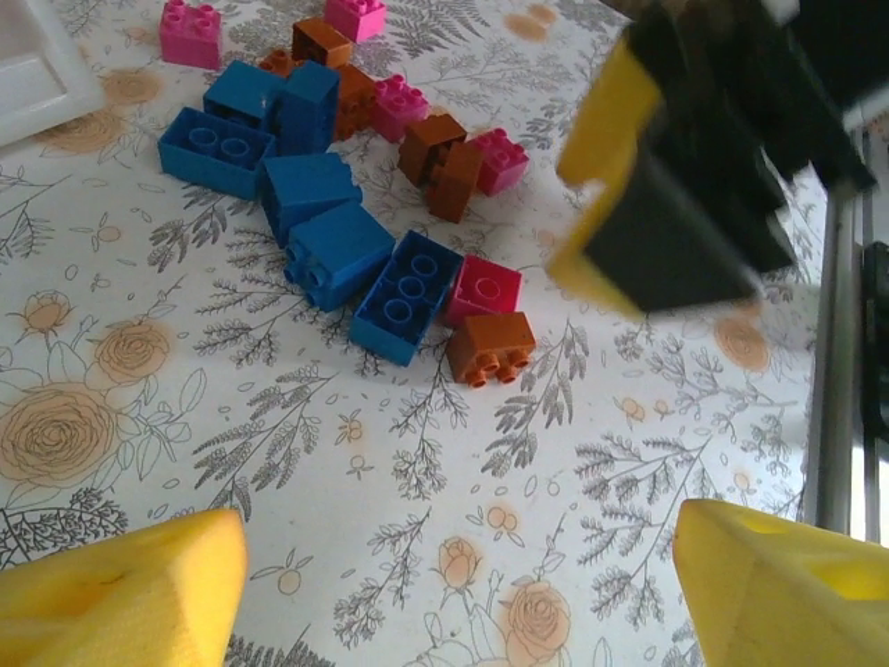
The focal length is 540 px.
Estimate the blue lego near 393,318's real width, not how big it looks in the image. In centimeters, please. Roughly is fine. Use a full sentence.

Side to side, the width of the blue lego near 393,318 is about 3 cm.

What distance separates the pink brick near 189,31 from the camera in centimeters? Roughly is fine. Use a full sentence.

The distance between the lens and the pink brick near 189,31 is 31 cm.

